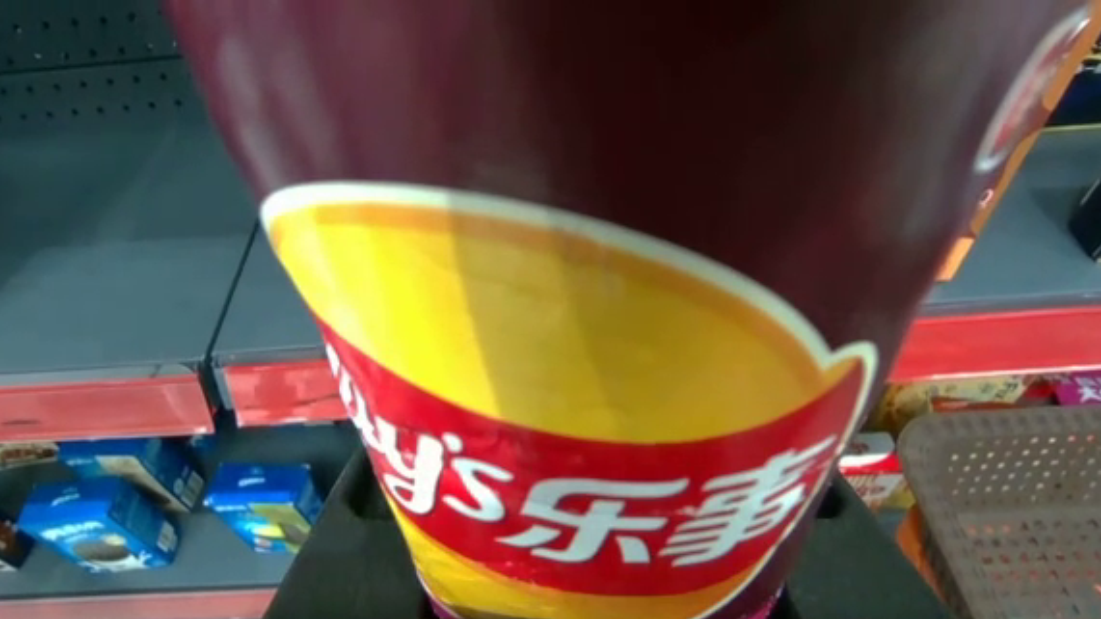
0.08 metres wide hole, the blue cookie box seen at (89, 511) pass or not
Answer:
no
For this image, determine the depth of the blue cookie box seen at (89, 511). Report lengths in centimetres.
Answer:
65.7 centimetres
